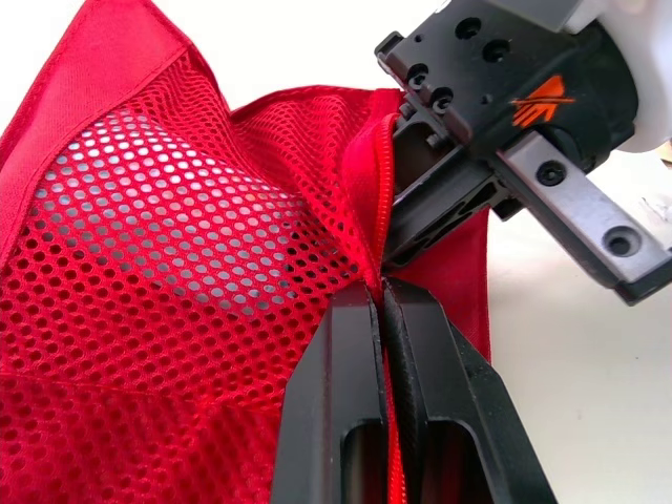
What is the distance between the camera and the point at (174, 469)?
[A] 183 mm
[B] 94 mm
B
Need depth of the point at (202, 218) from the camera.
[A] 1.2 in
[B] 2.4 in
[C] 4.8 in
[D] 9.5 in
C
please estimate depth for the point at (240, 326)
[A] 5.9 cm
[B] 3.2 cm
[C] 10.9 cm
C
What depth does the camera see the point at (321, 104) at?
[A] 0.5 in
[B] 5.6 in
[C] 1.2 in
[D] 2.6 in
B
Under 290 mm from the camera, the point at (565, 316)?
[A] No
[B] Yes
B
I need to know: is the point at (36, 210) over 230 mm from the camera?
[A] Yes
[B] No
B
